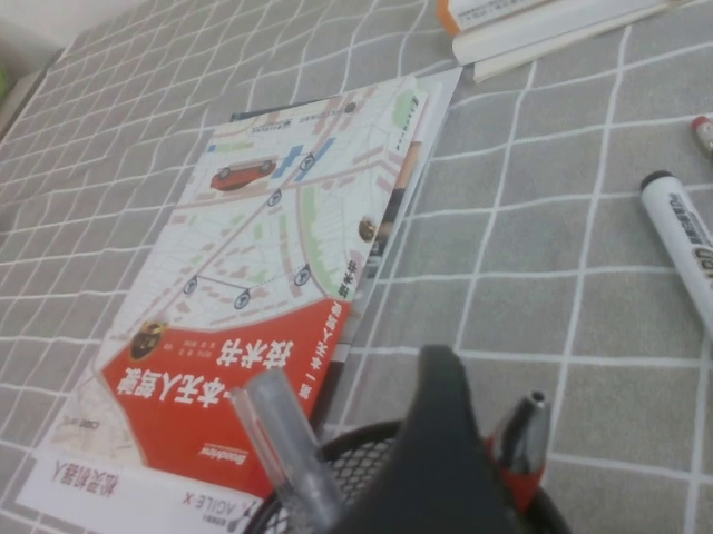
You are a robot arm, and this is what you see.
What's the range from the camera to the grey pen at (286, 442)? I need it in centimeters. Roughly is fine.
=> 15
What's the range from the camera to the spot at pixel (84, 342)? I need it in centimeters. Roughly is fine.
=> 47
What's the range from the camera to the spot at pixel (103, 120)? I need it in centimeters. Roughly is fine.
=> 70
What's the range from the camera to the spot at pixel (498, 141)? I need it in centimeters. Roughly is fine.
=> 35
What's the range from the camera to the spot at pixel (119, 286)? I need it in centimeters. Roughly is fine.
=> 49
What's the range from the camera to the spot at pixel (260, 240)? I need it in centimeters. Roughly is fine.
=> 38
